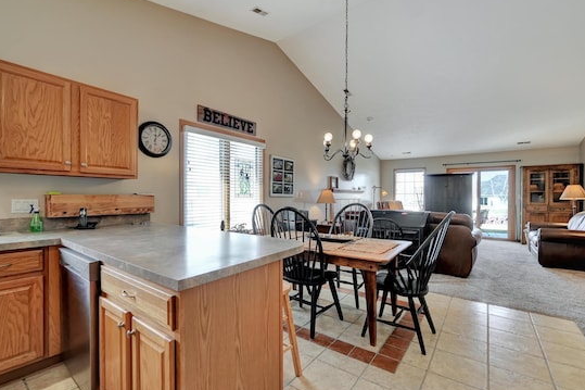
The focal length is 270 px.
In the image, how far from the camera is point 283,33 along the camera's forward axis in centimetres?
416

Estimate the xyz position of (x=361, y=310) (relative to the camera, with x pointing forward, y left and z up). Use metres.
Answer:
(2.81, -0.71, -1.20)

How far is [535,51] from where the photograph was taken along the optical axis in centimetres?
403

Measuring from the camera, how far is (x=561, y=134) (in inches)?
253

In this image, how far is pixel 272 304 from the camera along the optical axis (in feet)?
4.58

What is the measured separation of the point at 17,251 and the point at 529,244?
821 centimetres

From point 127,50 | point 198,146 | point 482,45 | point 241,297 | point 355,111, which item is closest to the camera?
point 241,297

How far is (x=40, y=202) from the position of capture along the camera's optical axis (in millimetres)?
2207

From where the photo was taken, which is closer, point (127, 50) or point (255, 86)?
point (127, 50)

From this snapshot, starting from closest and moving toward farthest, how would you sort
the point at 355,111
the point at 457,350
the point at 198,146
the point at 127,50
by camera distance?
the point at 457,350 → the point at 127,50 → the point at 198,146 → the point at 355,111

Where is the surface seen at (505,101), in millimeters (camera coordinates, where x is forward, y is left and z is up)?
(5216, -3983, 1743)

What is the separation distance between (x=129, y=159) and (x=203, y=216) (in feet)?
4.11

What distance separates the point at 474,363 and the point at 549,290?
8.15 feet

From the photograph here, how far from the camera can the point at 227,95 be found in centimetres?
382

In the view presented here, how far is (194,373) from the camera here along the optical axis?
103 centimetres

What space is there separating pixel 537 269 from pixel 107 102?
6.30 meters

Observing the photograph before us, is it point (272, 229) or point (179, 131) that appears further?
point (179, 131)

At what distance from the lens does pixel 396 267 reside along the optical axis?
7.56ft

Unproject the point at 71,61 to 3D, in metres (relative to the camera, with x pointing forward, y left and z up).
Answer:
(2.38, 1.94, 1.16)

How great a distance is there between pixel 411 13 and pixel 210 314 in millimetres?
4502

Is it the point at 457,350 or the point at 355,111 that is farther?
the point at 355,111

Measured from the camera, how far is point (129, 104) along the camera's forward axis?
2493 mm

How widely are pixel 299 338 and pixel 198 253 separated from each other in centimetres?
141
